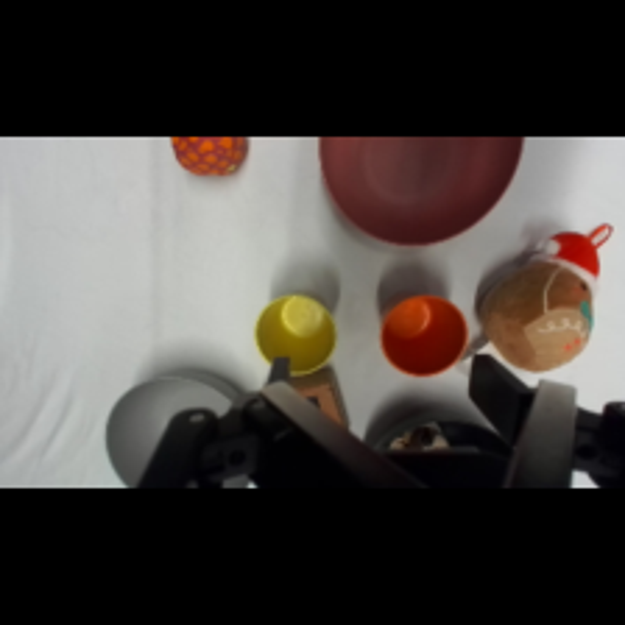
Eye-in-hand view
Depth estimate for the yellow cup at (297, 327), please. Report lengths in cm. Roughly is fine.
39cm.
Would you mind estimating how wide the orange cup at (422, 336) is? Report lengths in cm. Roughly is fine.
9cm.
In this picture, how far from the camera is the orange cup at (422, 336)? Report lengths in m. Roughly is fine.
0.38m.
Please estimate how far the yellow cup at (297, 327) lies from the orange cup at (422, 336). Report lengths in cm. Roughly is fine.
14cm.
